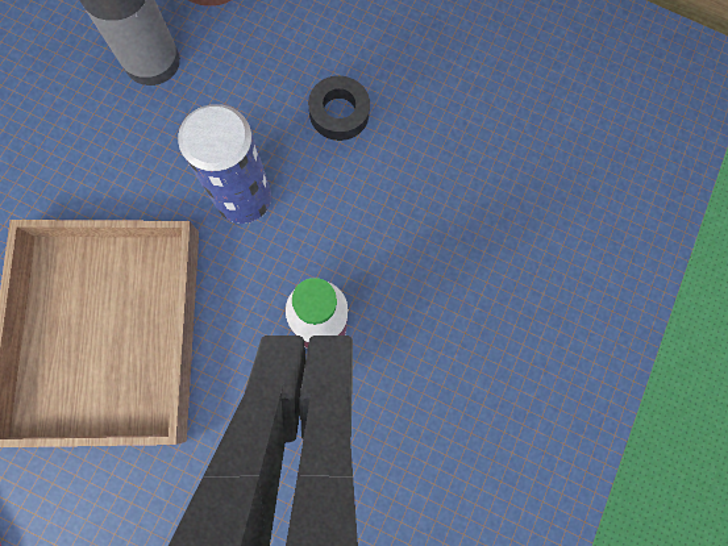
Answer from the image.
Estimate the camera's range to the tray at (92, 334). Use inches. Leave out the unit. 20.2
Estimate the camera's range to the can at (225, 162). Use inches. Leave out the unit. 16.3
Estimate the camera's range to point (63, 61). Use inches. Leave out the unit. 22.6
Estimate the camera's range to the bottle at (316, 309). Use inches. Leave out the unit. 15.0
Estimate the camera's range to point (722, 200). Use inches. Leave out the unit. 49.9
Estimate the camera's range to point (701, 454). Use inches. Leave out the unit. 45.0
